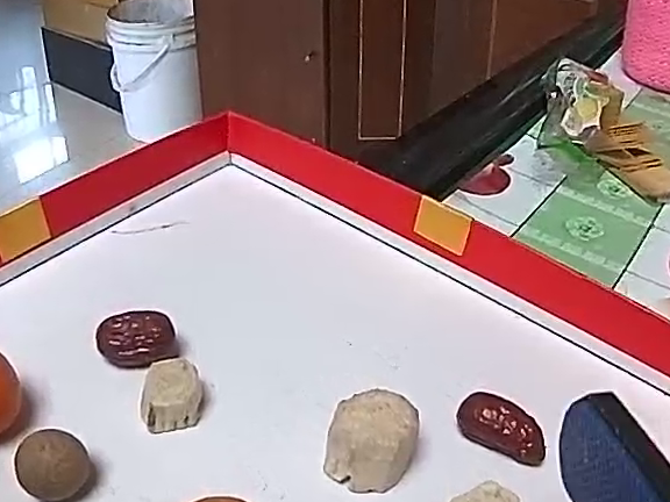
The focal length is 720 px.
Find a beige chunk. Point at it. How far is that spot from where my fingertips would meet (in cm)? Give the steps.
Where the fingertips would meet: at (263, 395), depth ~ 12.9 cm
Beige chunk: at (378, 425), depth ~ 19.9 cm
Forward = object depth - fingertip depth = 19.9 - 12.9 = 7.0 cm
Right of the fingertips ~ 3.4 cm
Down from the fingertips ~ 3.0 cm
Straight-line distance = sqrt(forward**2 + right**2 + down**2) = sqrt(7.0**2 + 3.4**2 + 3.0**2) = 8.3 cm
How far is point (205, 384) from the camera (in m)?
0.24
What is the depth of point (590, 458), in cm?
9.3
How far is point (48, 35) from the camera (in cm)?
235.4
